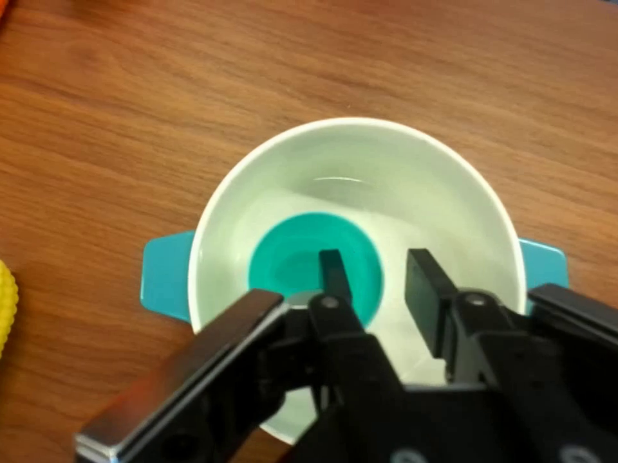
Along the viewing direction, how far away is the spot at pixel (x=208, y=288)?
About 0.178 m
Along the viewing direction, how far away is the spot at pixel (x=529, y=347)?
About 0.101 m
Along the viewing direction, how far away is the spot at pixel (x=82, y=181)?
About 0.246 m
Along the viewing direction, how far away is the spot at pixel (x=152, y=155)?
About 0.250 m
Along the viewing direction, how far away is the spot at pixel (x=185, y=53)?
About 0.260 m
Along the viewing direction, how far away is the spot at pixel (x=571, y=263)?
About 0.254 m
